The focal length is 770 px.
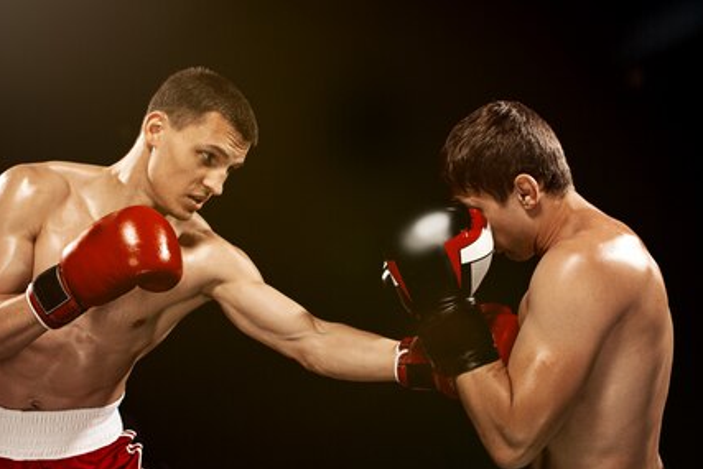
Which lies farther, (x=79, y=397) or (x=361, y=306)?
(x=361, y=306)

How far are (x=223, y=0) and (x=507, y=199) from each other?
1295 mm

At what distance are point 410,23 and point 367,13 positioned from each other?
15 centimetres

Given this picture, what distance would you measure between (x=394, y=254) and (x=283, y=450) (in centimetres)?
109

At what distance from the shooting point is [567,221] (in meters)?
1.85

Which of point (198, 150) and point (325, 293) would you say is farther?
point (325, 293)

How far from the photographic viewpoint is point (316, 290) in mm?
2706

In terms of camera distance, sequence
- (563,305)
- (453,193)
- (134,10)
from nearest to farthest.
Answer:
1. (563,305)
2. (453,193)
3. (134,10)

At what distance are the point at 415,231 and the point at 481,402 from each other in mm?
470

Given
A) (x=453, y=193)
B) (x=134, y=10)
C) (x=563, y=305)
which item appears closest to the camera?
(x=563, y=305)

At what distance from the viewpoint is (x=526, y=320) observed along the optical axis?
1.71 meters

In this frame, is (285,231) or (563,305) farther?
(285,231)

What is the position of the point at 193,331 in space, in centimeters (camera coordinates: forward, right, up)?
(264, -53, -33)

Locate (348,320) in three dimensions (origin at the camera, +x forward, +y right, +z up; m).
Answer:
(2.71, -0.01, -0.30)

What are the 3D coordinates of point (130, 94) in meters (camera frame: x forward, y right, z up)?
(2.58, -0.73, 0.46)

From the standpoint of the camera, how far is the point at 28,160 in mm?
2532

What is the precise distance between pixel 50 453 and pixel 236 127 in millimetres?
1032

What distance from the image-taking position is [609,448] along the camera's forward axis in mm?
1716

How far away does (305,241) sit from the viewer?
270cm

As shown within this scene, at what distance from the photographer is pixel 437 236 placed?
190cm

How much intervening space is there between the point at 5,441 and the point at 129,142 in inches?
39.7

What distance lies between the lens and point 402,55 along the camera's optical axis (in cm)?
269

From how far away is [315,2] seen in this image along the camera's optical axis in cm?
266
